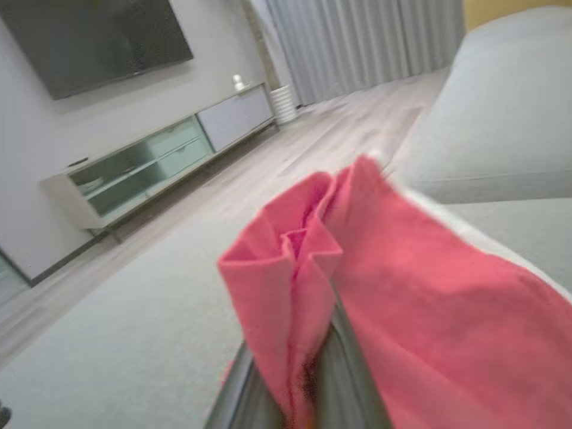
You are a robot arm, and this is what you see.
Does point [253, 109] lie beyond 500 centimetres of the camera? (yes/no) no
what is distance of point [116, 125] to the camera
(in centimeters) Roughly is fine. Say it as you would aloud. two hundred sixteen centimetres
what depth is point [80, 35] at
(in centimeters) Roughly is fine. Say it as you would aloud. one hundred ninety-five centimetres
